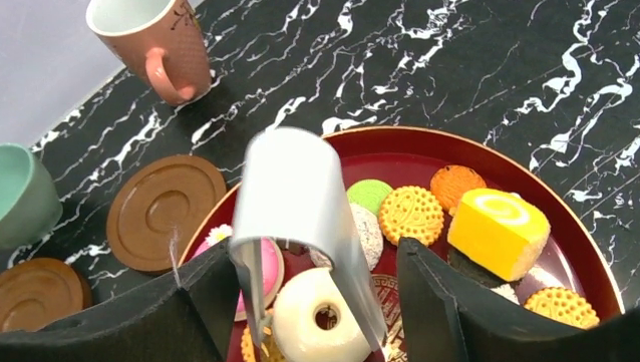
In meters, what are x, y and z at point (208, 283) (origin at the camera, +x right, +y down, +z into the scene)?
(-0.028, 0.026, 0.109)

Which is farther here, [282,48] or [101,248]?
[282,48]

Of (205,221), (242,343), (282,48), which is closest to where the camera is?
(242,343)

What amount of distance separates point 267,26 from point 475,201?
314mm

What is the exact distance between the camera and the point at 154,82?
0.358 meters

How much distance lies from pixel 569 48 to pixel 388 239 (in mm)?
249

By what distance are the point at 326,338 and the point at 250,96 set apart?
25.7cm

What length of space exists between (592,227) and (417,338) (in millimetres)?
259

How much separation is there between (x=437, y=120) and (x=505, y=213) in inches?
5.08

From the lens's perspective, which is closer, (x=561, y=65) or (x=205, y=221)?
(x=205, y=221)

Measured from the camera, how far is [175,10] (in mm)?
365

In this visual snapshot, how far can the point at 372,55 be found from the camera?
42.8 cm

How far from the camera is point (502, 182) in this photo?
31.8 cm

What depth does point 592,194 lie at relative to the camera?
313 mm

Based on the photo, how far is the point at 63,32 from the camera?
48.5 centimetres

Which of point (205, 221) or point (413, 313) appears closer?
point (413, 313)

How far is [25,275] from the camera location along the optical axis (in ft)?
1.221

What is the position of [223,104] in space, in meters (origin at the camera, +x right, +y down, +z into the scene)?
(-0.095, -0.075, 0.436)

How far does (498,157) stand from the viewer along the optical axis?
31.4 cm

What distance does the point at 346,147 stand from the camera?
36.3 centimetres

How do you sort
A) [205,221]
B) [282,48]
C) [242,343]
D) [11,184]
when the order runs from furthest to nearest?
[282,48] > [11,184] > [205,221] > [242,343]

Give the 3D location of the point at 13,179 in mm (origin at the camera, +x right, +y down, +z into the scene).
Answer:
(-271, -1, 394)

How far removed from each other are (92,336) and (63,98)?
0.538 m
